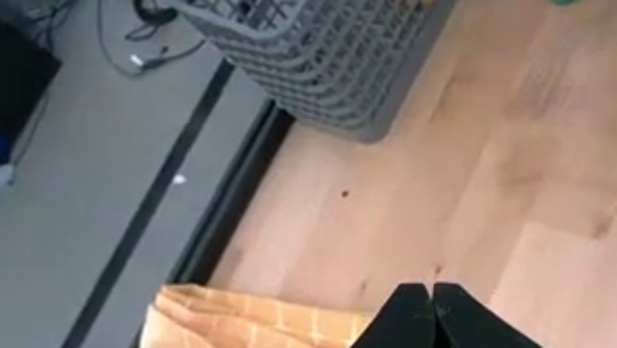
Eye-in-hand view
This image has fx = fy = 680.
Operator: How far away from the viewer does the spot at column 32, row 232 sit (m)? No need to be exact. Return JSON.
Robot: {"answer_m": 2.1}
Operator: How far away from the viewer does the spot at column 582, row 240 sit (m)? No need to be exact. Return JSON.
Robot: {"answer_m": 0.4}
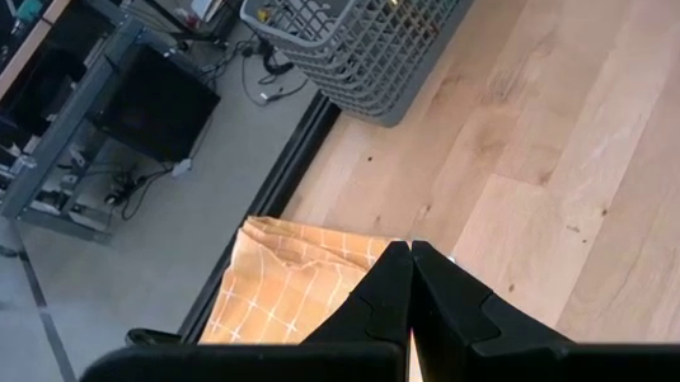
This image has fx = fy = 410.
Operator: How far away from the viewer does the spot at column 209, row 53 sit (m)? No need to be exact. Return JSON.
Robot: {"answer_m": 2.7}
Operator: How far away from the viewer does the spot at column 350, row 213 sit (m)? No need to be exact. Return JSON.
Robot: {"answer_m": 0.4}
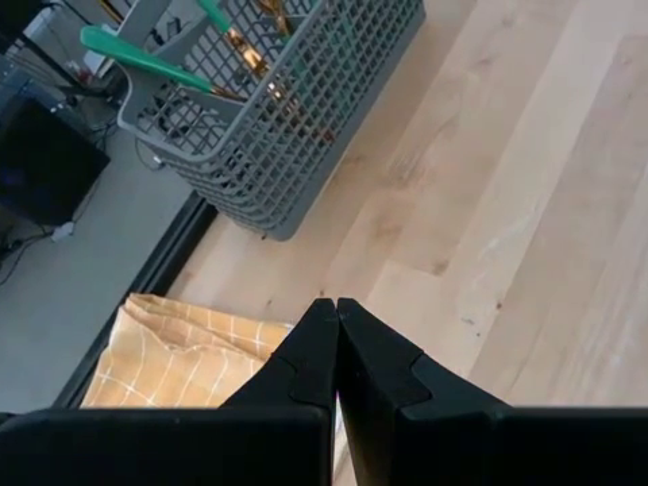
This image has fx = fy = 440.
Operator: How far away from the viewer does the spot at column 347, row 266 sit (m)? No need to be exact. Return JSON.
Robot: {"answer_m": 0.4}
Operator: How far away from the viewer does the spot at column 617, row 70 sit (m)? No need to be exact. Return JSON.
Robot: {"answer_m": 0.4}
